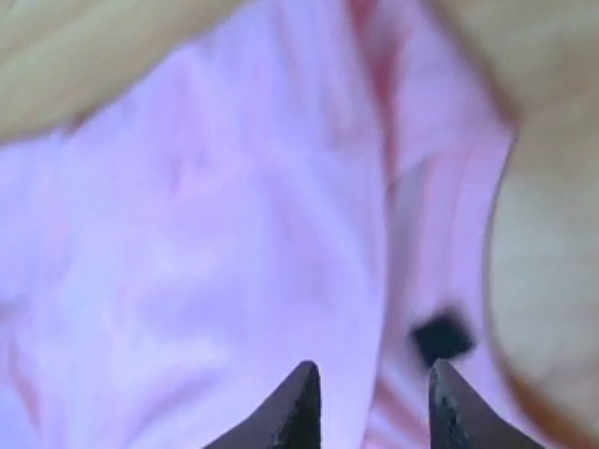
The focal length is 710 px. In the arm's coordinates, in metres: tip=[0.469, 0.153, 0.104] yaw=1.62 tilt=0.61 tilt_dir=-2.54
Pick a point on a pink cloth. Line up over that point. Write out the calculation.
Pink cloth: pixel (44, 314)
Going straight down, the gripper lands at: (470, 259)
Error right in the image ≈ -0.178 m
Error up in the image ≈ -0.042 m
Image right, in the arm's axes = (cos(yaw), sin(yaw)) = (cos(1.62), sin(1.62)) = (-0.049, 0.999)
Image up, in the arm's axes = (-sin(yaw), cos(yaw)) = (-0.999, -0.049)
Move = error right × image right + error up × image up = -0.178 × (-0.049, 0.999) + (-0.042) × (-0.999, -0.049) = (0.051, -0.176) m
New position = tip + move = (0.469, 0.153) + (0.051, -0.176) = (0.520, -0.023) m
Distance to move = √(0.051² + (-0.176)²) = 0.183 m
Lined up before the move (within 0.02 m)? 0.183 ≥ 0.02, so no
